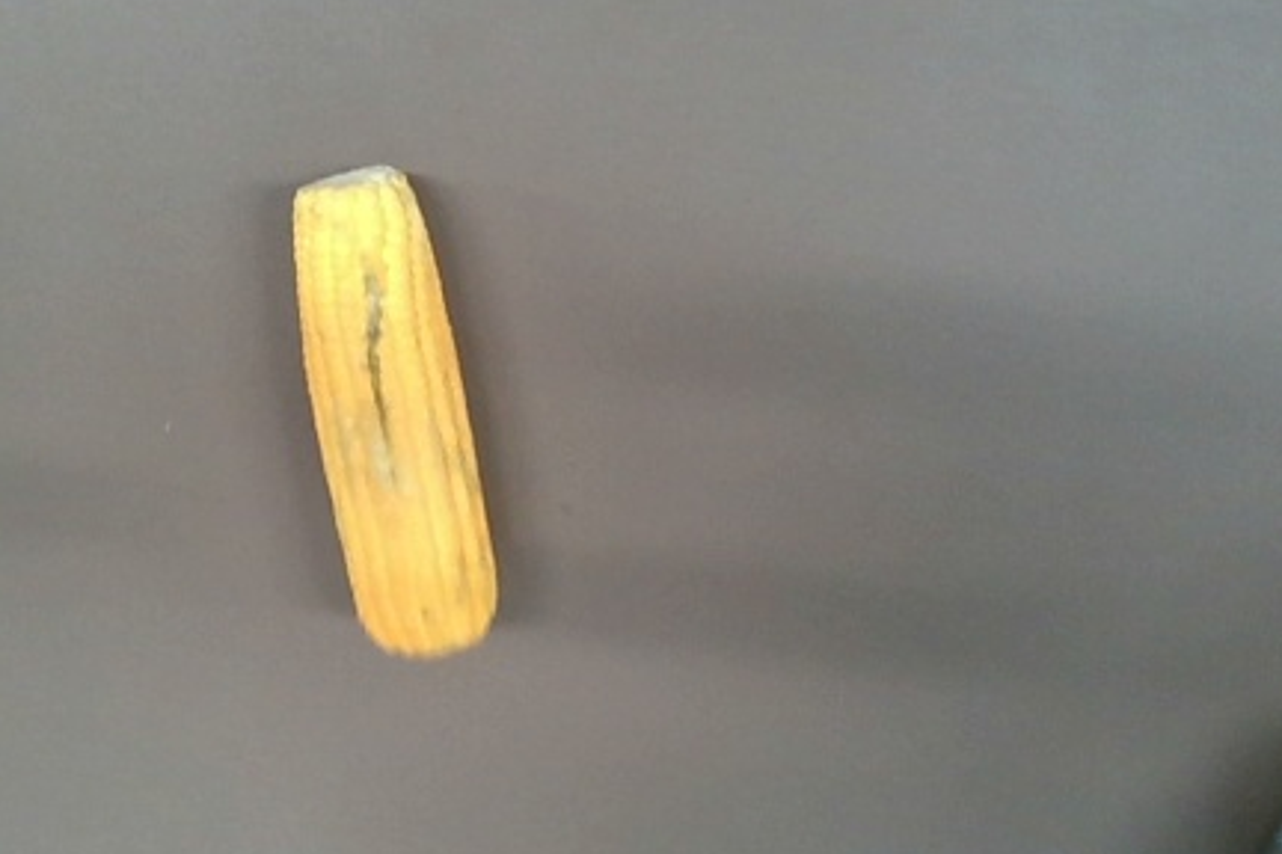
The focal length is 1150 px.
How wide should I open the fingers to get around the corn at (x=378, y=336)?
4.5 cm
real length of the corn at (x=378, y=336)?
15.2 cm
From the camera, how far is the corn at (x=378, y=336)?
33.8 cm
